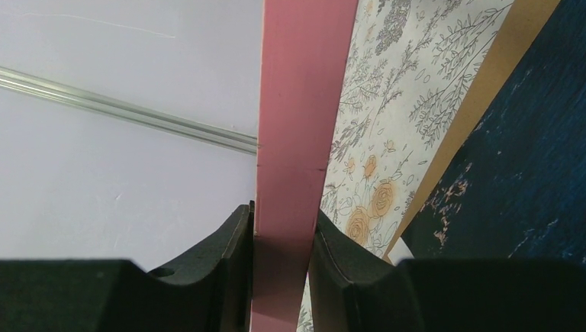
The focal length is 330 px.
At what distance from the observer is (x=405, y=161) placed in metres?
0.235

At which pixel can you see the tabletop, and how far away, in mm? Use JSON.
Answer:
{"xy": [411, 78], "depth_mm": 254}

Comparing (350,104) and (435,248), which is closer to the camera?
(435,248)

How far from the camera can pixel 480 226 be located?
0.512 feet

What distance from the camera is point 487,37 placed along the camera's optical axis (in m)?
0.190

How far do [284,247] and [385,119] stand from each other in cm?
19.9

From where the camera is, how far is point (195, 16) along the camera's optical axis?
52.5cm

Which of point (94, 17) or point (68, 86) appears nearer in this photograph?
point (94, 17)

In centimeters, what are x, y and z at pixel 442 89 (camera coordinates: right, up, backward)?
(9.8, 5.0, -21.5)

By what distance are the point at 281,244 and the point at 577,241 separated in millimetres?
104

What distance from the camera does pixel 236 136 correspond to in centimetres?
77.7

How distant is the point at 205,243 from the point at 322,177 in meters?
0.038

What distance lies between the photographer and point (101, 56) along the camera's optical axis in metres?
0.606

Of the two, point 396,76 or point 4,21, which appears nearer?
point 396,76

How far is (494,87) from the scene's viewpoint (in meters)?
0.169

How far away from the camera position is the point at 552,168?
0.131 meters

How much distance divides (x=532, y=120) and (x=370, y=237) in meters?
0.140

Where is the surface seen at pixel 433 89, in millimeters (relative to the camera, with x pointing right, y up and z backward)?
(96, 52, -225)
